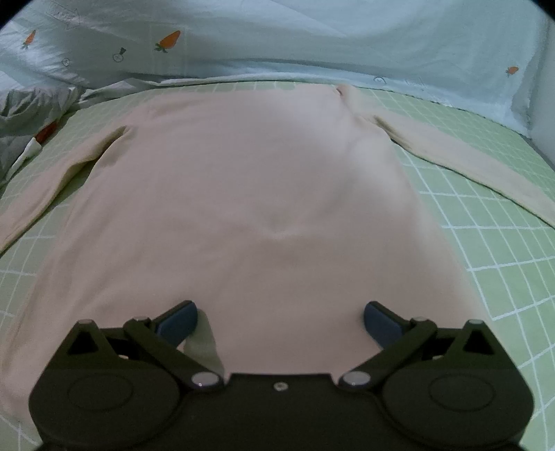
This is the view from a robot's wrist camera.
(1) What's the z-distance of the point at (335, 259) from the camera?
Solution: 17.1 cm
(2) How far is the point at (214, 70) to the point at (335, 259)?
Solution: 47.2 cm
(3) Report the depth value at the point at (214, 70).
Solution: 42.8 cm
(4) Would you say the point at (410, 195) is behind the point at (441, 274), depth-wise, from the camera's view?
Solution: yes
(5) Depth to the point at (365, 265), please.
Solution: 16.9 cm
